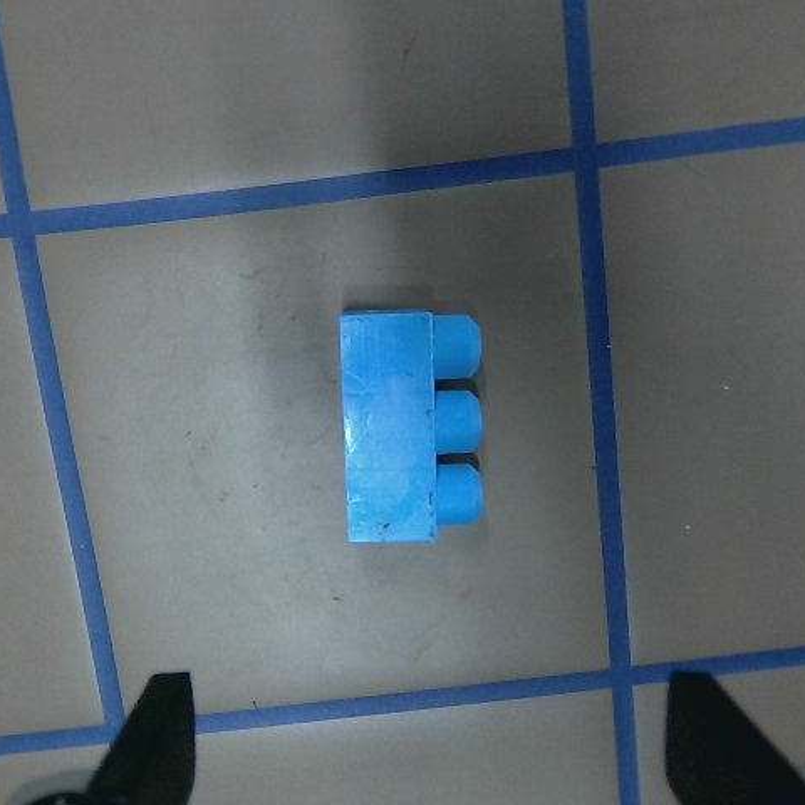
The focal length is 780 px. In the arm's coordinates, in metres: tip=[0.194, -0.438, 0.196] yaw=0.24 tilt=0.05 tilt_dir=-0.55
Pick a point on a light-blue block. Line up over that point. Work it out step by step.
Light-blue block: at (401, 423)
Going straight down, the gripper lands at: (395, 488)
Gap right in the image ≈ 0.004 m
Gap up in the image ≈ 0.027 m
Image right, in the arm's axes = (cos(yaw), sin(yaw)) = (cos(0.24), sin(0.24)) = (0.971, 0.238)
Image up, in the arm's axes = (-sin(yaw), cos(yaw)) = (-0.238, 0.971)
Move = gap right × image right + gap up × image up = 0.004 × (0.971, 0.238) + 0.027 × (-0.238, 0.971) = (-0.003, 0.027) m
Goal = tip + move = (0.194, -0.438) + (-0.003, 0.027) = (0.191, -0.411) m
Length of the move = √((-0.003)² + 0.027²) = 0.027 m
Already lined up (within 0.02 m)? 0.027 ≥ 0.02, so no
